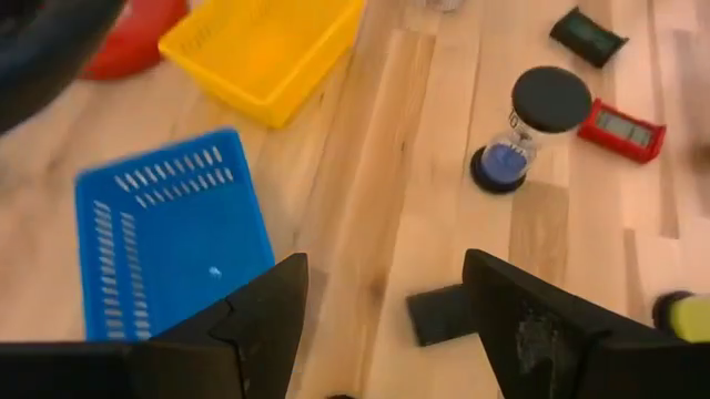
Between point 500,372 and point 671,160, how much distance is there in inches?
13.47

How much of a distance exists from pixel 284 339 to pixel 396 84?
0.997ft

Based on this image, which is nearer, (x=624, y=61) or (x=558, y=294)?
(x=558, y=294)

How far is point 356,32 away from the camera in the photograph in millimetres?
368

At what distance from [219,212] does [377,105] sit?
169mm

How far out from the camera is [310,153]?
1.033 feet

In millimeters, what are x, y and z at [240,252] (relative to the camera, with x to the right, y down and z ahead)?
(-91, 38, 279)

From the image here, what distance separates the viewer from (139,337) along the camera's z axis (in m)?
0.239

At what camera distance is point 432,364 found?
25.1 centimetres

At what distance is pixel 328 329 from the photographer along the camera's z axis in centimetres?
26.0

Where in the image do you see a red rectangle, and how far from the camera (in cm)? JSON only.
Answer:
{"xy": [621, 124], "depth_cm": 31.5}

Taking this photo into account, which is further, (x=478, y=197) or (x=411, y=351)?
(x=478, y=197)

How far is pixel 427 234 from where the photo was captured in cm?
28.7

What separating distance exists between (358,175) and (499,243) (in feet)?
0.415

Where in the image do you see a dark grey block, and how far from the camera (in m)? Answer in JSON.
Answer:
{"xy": [443, 314], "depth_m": 0.248}

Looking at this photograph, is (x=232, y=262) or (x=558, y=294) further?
(x=232, y=262)

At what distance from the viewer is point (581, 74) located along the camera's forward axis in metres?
0.349

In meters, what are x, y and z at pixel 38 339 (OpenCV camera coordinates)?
(-0.230, 0.099, 0.256)

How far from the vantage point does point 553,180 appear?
30.6 cm
